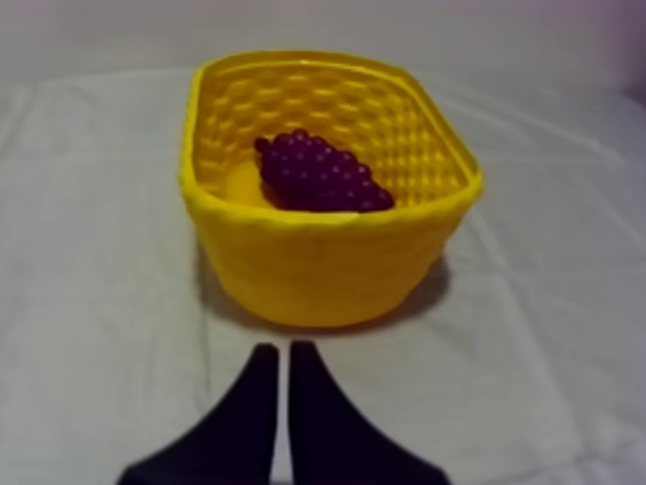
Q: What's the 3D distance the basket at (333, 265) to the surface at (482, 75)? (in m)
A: 0.498 m
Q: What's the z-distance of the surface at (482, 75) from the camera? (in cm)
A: 64.0 cm
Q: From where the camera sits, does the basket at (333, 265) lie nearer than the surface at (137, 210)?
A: yes
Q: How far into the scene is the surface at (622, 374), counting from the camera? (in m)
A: 0.305 m
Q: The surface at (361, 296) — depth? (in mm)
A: 290 mm
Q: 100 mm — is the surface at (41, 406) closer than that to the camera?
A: no
